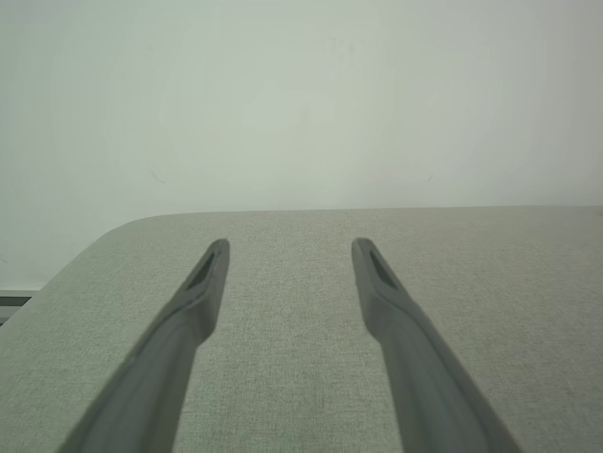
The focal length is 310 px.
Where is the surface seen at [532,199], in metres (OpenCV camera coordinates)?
(0.535, -0.062, 0.715)

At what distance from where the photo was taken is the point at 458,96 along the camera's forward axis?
61.9 cm

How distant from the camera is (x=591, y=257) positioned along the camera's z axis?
0.360 meters

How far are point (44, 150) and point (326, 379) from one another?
2.456 feet

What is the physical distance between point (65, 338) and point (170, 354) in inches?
11.32

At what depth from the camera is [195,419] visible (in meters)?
0.200

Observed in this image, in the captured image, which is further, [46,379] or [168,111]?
[168,111]

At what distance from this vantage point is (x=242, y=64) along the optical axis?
58.0 cm

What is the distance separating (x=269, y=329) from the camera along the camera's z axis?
0.265 metres

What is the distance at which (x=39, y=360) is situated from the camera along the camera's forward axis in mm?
243

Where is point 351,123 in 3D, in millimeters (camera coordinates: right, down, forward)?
(102, -209, 633)

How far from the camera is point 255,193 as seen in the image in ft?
2.245

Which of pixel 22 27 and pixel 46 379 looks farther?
pixel 22 27

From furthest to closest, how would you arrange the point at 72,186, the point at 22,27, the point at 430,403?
the point at 72,186, the point at 22,27, the point at 430,403

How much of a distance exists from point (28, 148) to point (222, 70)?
0.457 m

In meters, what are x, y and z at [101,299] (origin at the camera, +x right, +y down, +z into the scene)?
(-0.217, 0.079, 0.314)

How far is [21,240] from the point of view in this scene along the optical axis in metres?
0.703

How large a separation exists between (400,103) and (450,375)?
0.643 metres

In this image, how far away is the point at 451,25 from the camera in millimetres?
569

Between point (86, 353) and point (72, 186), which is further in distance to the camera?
point (72, 186)

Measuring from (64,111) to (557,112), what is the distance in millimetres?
1012

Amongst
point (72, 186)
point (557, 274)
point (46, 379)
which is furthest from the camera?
point (72, 186)

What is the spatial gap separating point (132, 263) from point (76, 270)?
7.9cm
